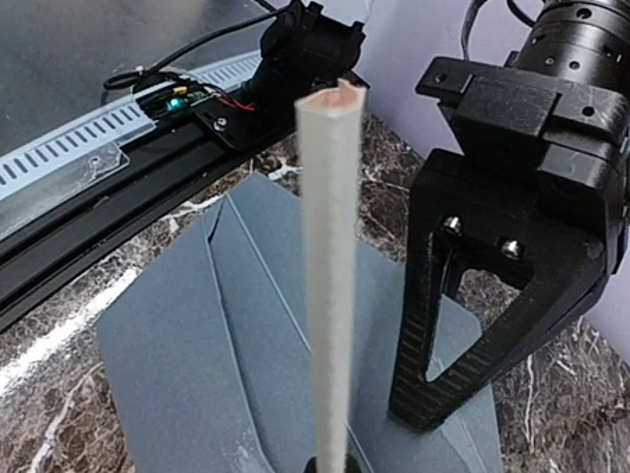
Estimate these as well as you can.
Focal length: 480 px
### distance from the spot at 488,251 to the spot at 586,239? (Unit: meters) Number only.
0.034

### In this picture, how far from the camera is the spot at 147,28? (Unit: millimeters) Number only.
519

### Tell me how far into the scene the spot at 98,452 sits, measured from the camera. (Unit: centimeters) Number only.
26.1

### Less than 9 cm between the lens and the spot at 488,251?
No.

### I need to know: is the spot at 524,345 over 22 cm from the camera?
No.

